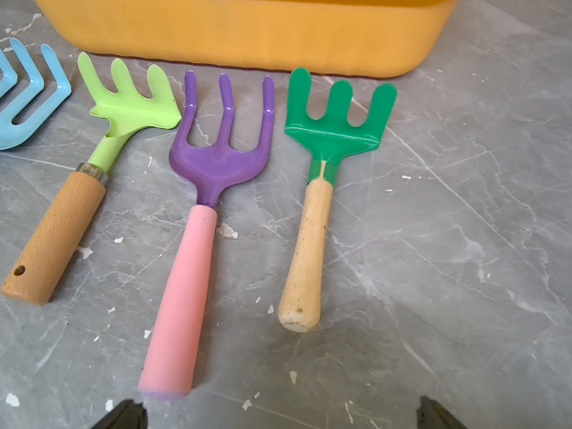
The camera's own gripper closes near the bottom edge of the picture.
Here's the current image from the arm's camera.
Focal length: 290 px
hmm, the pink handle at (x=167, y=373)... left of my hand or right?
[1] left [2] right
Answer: [1] left
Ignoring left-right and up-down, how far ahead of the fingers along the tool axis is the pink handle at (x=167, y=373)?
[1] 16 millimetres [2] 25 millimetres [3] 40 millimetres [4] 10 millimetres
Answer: [3] 40 millimetres
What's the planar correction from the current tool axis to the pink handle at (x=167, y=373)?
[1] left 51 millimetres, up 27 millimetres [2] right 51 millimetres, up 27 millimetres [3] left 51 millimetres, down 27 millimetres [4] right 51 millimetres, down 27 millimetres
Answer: [3] left 51 millimetres, down 27 millimetres
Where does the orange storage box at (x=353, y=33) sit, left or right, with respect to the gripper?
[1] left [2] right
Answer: [2] right
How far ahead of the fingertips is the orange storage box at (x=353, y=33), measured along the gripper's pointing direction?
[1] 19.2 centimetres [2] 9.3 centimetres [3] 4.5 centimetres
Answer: [1] 19.2 centimetres
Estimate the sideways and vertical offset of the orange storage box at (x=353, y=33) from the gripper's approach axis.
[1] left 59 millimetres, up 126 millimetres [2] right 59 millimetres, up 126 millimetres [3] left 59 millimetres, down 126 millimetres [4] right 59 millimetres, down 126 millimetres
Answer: [2] right 59 millimetres, up 126 millimetres
